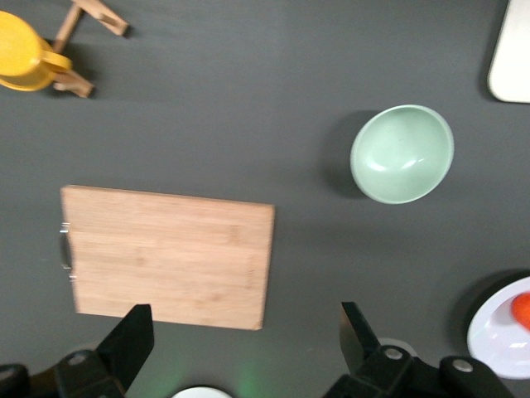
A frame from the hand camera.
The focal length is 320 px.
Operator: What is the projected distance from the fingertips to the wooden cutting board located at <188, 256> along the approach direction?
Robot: 36.3 centimetres
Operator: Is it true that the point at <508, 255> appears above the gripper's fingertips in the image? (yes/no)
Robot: Yes
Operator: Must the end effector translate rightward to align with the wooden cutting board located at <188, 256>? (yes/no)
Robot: No
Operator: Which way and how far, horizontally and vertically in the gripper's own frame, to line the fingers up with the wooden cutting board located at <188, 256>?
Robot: 12.1 centimetres to the left; 5.9 centimetres down
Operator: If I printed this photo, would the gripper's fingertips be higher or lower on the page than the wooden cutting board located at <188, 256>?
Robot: Lower
